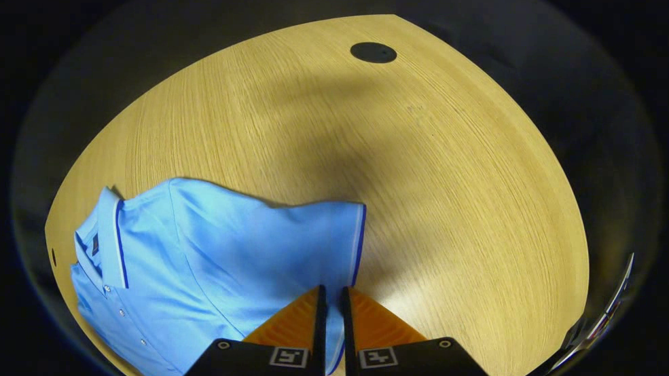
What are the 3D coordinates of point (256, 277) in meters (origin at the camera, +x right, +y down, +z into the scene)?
(-0.053, 0.068, 0.128)

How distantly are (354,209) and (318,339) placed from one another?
9.3 centimetres

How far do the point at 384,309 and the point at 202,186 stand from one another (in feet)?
0.522

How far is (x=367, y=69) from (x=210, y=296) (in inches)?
10.35

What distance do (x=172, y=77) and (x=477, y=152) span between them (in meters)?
0.376

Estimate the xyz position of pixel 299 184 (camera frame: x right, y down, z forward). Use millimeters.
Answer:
(-24, -3, 150)

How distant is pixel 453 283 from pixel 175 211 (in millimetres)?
225

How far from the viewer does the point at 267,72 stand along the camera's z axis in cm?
18.6

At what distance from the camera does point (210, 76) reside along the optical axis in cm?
19.1

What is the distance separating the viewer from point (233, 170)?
15.5cm

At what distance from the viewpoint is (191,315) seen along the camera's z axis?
0.114 metres

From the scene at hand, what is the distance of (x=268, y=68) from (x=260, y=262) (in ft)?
0.681

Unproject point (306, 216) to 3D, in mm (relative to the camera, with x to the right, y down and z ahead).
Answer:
(-18, 21, 140)

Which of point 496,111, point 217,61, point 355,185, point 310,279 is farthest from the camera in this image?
point 217,61

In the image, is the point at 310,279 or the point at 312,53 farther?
the point at 312,53

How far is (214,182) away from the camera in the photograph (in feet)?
0.497

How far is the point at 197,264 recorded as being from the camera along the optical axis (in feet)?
0.425

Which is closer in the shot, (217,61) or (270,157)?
(270,157)

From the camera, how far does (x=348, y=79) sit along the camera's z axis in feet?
0.589

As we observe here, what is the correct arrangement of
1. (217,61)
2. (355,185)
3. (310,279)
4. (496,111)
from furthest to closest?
(217,61)
(496,111)
(355,185)
(310,279)

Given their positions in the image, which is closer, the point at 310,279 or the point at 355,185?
the point at 310,279

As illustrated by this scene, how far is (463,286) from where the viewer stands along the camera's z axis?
12.6 centimetres

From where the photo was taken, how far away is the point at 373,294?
12.8 centimetres
